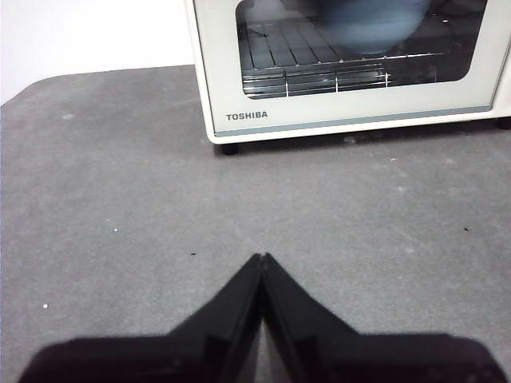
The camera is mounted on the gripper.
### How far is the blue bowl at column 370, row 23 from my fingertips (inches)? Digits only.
11.4

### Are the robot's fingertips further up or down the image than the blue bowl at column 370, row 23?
down

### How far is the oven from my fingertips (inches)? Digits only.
11.2

